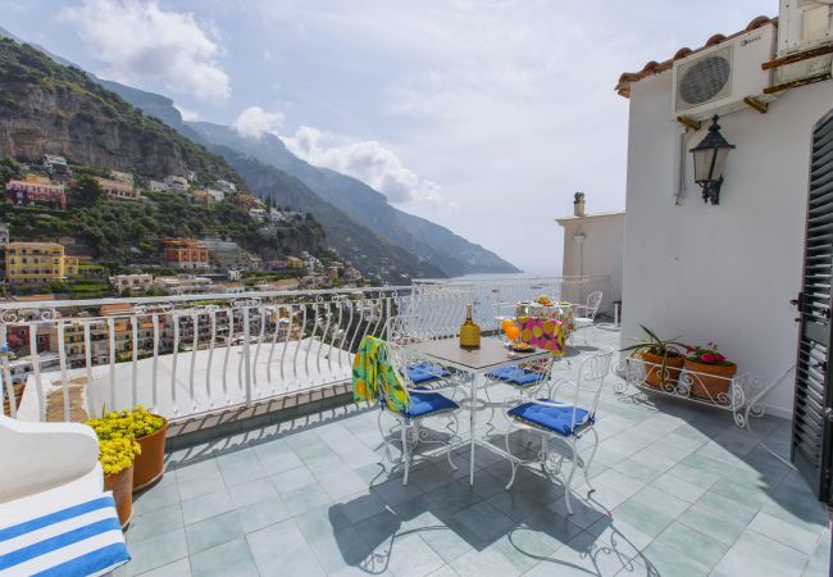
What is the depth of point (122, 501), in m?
1.997
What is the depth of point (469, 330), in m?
3.053
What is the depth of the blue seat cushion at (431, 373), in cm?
326.6
